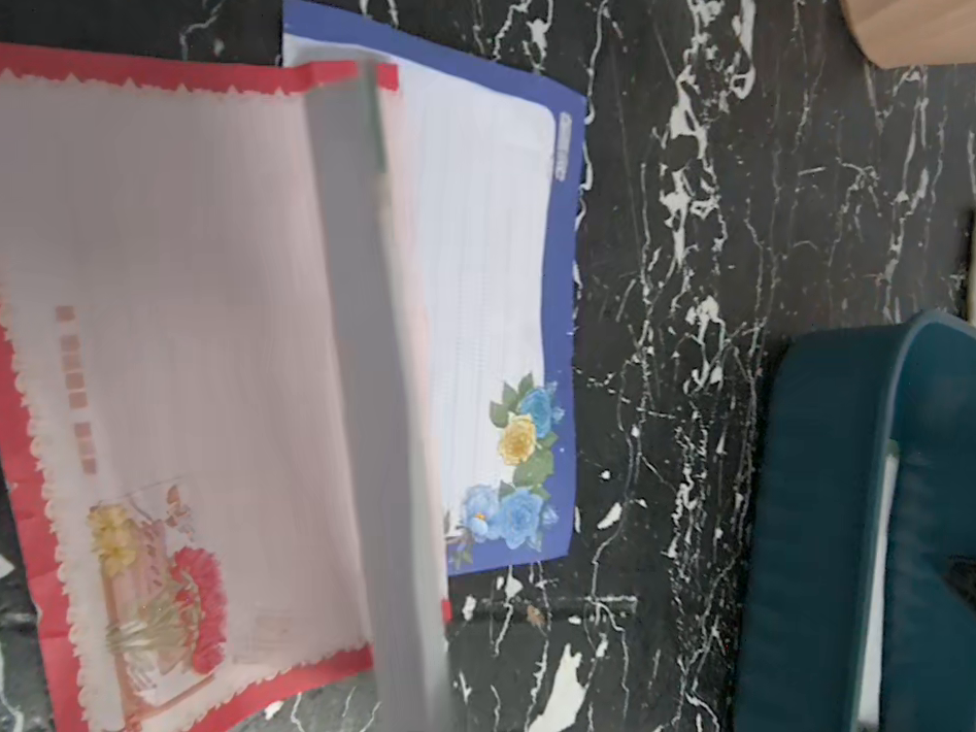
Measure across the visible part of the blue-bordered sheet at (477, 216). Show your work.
Real span ≈ 17.0 cm
Endpoints: (421, 40), (574, 516)
Span in the image = √((574 - 421)² + (516 - 40)²) = 500 px
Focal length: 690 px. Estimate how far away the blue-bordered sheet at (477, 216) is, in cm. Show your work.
Distance from the camera = focal length · real span / span in the image = 690 · 17.0 / 500 = 23.5 cm
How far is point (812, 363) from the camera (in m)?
0.333
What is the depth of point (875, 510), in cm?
29.6
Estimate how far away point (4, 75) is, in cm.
15.7
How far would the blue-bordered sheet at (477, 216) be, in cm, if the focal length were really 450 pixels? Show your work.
Distance from the camera = focal length · real span / span in the image = 450 · 17.0 / 500 = 15.3 cm
